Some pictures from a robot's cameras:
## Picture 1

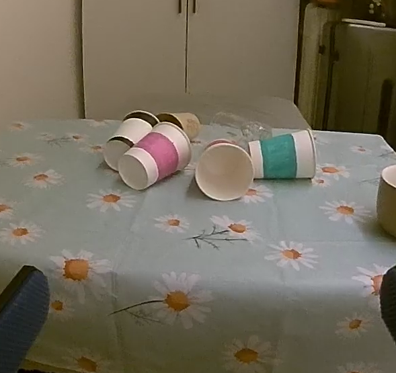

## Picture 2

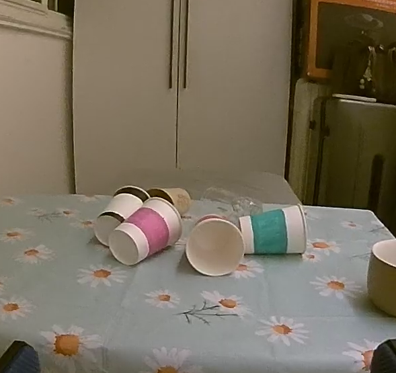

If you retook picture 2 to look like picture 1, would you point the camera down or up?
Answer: Down.
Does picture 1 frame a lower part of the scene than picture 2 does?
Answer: Yes.
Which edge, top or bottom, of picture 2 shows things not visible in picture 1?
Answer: Top.
